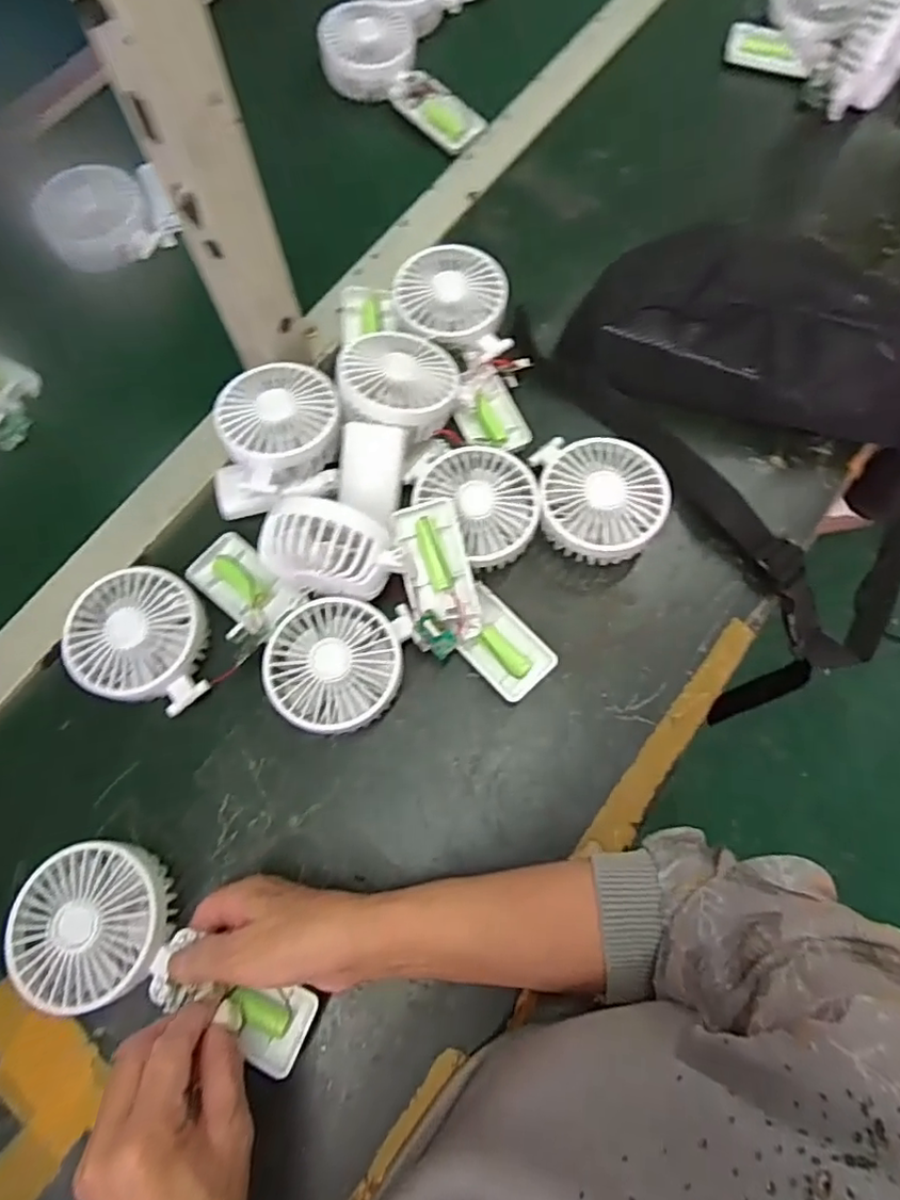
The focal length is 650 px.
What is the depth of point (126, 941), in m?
0.36
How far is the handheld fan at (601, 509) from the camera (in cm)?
47.6
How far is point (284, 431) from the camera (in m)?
0.46
